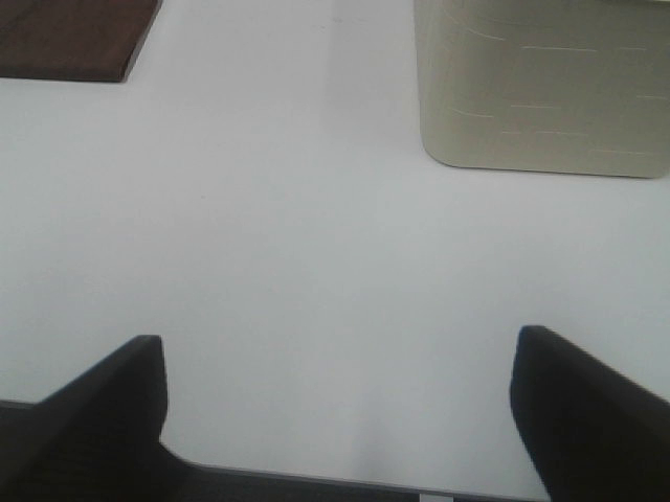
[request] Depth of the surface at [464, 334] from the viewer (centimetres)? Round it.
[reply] Seen from the camera, the surface at [464, 334] lies at a depth of 36 centimetres.
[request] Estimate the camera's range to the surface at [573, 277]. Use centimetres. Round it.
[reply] The camera is separated from the surface at [573, 277] by 39 centimetres.
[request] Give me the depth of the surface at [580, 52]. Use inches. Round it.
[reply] The camera sees the surface at [580, 52] at a depth of 13 inches.
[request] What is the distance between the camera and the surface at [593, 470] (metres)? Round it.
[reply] From the viewpoint of this photo, the surface at [593, 470] is 0.09 metres away.
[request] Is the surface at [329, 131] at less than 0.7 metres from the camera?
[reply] Yes
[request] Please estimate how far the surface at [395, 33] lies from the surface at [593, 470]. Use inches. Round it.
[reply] A straight line from the surface at [395, 33] to the surface at [593, 470] would be 21 inches long.
